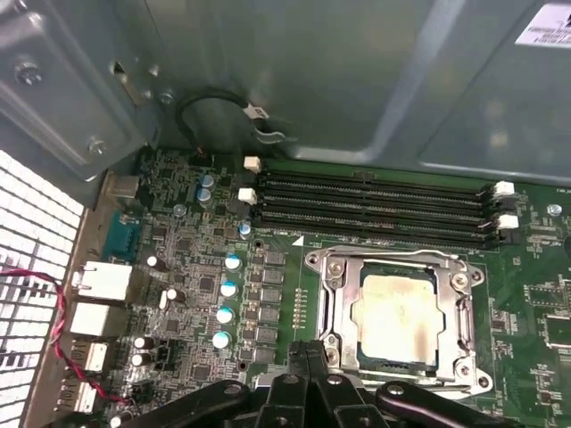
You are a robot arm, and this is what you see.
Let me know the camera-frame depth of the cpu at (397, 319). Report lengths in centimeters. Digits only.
18.6
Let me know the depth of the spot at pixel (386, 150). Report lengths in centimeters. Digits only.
20.7
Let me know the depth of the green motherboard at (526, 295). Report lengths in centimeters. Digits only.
19.9
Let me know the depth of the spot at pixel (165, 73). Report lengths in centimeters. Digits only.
16.2
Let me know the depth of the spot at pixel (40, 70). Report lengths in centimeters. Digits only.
10.9
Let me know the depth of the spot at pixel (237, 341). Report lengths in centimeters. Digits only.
18.8
